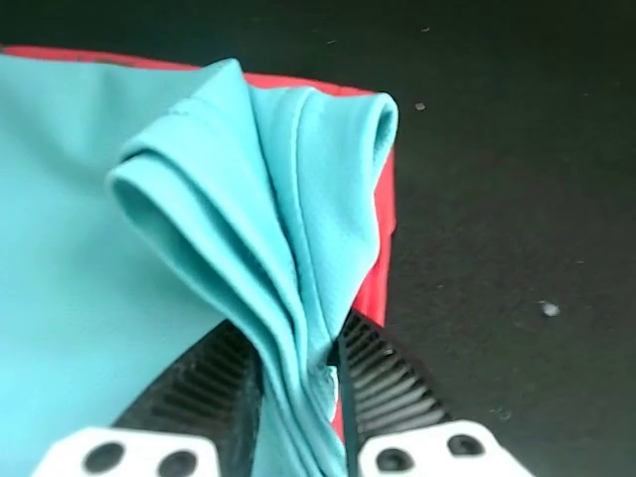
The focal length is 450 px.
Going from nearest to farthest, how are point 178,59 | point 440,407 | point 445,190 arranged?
point 440,407
point 178,59
point 445,190

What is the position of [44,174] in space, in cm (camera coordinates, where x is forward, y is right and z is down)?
(14.4, -8.5, -1.8)

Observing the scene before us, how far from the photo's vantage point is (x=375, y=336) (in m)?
0.109

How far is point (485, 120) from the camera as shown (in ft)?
0.701

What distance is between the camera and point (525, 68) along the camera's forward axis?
22.1 cm

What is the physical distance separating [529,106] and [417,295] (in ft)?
0.357

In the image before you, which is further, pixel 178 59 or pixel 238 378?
pixel 178 59

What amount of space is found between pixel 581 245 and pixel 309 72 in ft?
0.536

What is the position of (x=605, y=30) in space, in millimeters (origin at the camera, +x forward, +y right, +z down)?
(237, 154, -106)

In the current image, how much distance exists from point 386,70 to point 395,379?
14.5 cm

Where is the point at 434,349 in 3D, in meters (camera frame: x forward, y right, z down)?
(0.205, 0.055, 0.053)

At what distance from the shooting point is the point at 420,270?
0.667 ft

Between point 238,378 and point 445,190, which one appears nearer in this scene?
point 238,378

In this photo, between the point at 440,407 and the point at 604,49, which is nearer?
the point at 440,407

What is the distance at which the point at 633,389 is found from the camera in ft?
0.789

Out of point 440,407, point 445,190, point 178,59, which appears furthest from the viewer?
point 445,190

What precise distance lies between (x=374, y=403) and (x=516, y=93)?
7.32 inches

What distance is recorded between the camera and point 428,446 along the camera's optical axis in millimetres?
75

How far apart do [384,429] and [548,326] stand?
0.176 meters

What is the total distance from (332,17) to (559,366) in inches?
7.82

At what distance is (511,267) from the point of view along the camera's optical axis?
0.716 ft

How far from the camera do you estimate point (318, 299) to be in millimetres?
114

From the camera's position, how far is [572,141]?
230 mm
